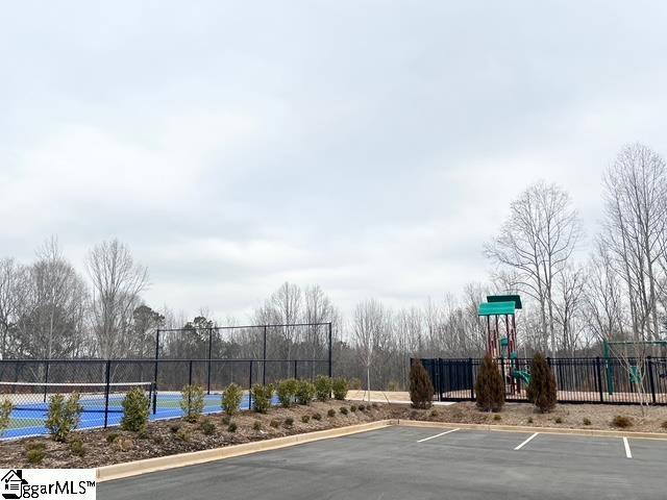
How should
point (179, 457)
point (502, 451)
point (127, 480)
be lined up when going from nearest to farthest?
point (127, 480)
point (179, 457)
point (502, 451)

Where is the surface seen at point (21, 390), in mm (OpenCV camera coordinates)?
(-14214, 6383, 23969)

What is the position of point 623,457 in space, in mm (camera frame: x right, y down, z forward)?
(6074, 4351, 11016)

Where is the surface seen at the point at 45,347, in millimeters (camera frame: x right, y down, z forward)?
(-21231, 7180, 38781)

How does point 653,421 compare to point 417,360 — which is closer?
point 653,421

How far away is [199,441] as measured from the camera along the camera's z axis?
11.2 metres

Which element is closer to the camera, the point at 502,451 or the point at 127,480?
the point at 127,480

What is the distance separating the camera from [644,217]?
95.4 feet

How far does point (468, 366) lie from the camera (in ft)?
67.4

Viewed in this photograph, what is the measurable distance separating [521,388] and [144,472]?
1979cm

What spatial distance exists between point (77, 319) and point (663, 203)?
40366 millimetres

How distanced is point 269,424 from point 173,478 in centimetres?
533

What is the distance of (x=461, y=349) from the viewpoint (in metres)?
40.2

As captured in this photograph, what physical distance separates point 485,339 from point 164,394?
20847 mm

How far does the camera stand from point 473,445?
42.2 feet

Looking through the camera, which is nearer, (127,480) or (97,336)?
(127,480)

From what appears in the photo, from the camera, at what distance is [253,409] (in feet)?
49.0

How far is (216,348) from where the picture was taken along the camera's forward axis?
39.3 m

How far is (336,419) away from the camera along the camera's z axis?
1611cm

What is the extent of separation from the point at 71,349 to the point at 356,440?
33.2 meters

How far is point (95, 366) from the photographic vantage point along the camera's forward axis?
34219 millimetres

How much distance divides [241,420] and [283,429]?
1148 millimetres

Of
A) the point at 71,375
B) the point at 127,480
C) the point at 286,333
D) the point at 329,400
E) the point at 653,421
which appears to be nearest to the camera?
the point at 127,480
